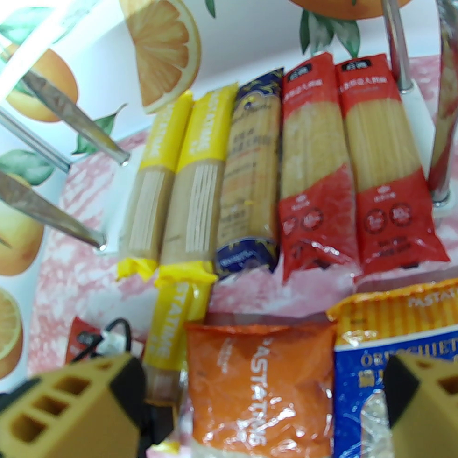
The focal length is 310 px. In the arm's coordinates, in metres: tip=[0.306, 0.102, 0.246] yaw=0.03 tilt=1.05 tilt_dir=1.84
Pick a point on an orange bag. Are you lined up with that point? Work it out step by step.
Orange bag: at (260, 382)
Where the gripper would land if lowered straight down: (353, 380)
Offset right in the image ≈ -0.088 m
Offset up in the image ≈ 0.003 m
Image right, in the arm's axes = (cos(yaw), sin(yaw)) = (cos(0.03), sin(0.03)) = (1.000, 0.030)
Image up, in the arm's axes = (-sin(yaw), cos(yaw)) = (-0.030, 1.000)
Move = offset right × image right + offset up × image up = -0.088 × (1.000, 0.030) + 0.003 × (-0.030, 1.000) = (-0.088, 0.000) m
Target = tip + move = (0.306, 0.102) + (-0.088, 0.000) = (0.218, 0.102) m
Length of the move = √((-0.088)² + 0.000²) = 0.088 m
Lined up (within 0.02 m)? 0.088 ≥ 0.02, so no
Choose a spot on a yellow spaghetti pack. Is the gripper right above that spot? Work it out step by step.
Yellow spaghetti pack: at (140, 241)
Where the gripper would land if lowered straight down: (353, 380)
Offset right in the image ≈ -0.212 m
Offset up in the image ≈ 0.153 m
Image right, in the arm's axes = (cos(yaw), sin(yaw)) = (cos(0.03), sin(0.03)) = (1.000, 0.030)
Image up, in the arm's axes = (-sin(yaw), cos(yaw)) = (-0.030, 1.000)
Move = offset right × image right + offset up × image up = -0.212 × (1.000, 0.030) + 0.153 × (-0.030, 1.000) = (-0.217, 0.147) m
Target = tip + move = (0.306, 0.102) + (-0.217, 0.147) = (0.089, 0.249) m
Length of the move = √((-0.217)² + 0.147²) = 0.262 m
Lined up (within 0.02 m)? 0.262 ≥ 0.02, so no
